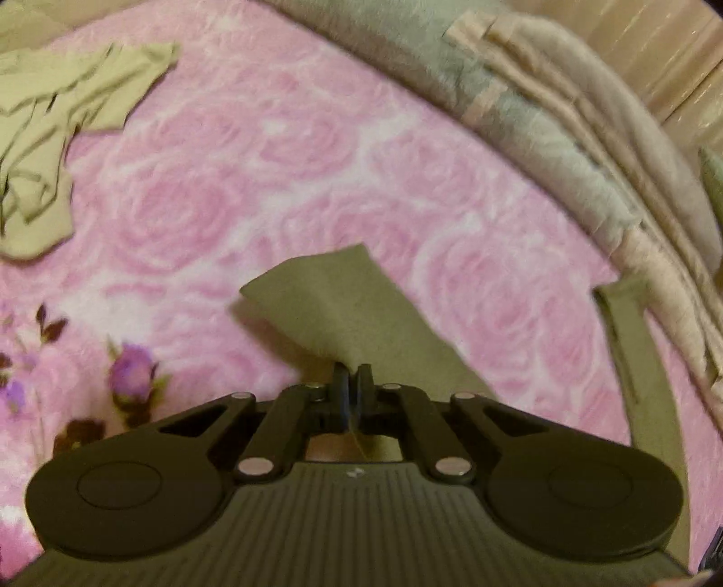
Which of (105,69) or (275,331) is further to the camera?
(105,69)

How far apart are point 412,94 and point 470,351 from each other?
0.34 m

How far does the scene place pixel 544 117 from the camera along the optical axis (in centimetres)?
33.6

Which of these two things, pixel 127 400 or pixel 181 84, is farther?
pixel 181 84

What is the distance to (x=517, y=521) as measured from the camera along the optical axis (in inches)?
1.66

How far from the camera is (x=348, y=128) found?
1.036 ft

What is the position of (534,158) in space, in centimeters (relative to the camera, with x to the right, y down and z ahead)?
(22.9, -16.5, 36.4)

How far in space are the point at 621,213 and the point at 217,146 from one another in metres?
0.49

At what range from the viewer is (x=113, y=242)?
18.8cm

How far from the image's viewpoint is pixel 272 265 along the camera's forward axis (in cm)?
22.2

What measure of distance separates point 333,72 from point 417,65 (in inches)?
4.26

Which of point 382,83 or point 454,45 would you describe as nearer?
point 454,45

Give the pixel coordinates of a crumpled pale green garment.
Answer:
[49,135]

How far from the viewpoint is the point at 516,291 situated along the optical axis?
0.29 meters

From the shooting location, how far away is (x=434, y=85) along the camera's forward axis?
1.203ft

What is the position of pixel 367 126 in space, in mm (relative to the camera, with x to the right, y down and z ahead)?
(13, -171, 328)

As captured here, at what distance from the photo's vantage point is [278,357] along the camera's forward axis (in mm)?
196

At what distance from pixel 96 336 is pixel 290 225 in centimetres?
15.7

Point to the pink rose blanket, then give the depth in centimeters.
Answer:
[253, 190], 24.5 centimeters
